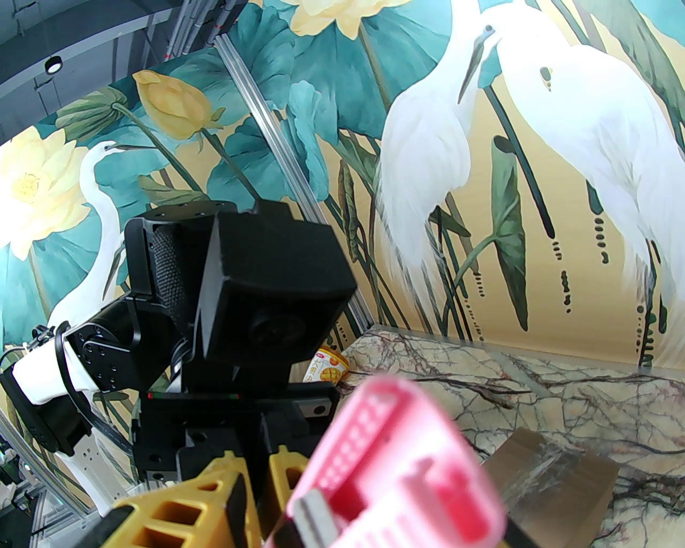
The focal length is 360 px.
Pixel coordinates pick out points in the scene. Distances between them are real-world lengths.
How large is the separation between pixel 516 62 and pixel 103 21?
129.00 inches

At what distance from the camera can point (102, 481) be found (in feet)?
1.271

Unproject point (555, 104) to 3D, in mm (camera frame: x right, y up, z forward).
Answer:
(328, 230, 340)

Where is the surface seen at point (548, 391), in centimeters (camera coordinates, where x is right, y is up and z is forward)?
(39.5, -18.7, 46.2)

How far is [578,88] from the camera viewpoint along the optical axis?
11.64 inches

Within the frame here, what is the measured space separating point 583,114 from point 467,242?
337 millimetres

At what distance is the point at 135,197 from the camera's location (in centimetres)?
76.4

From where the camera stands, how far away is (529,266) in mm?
516

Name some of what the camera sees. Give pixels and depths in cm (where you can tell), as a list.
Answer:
- knife [396,471]
- box [552,476]: 20.3 cm

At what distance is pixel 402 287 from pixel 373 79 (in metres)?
0.483

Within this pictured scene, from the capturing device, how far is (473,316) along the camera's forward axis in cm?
69.0

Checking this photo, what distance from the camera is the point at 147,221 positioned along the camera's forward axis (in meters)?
0.185

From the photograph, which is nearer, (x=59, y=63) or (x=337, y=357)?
(x=337, y=357)

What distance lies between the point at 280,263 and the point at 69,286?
804 millimetres

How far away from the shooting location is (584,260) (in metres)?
0.417

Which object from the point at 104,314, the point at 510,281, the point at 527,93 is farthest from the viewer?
the point at 510,281

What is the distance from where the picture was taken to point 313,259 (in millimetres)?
110

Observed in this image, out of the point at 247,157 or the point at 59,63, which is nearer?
the point at 247,157
